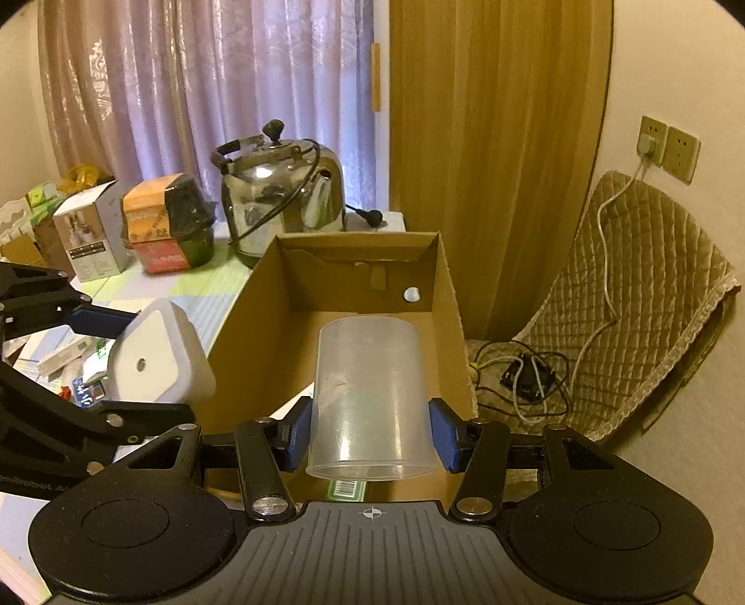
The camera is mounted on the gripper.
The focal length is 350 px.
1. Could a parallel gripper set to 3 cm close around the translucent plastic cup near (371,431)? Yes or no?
no
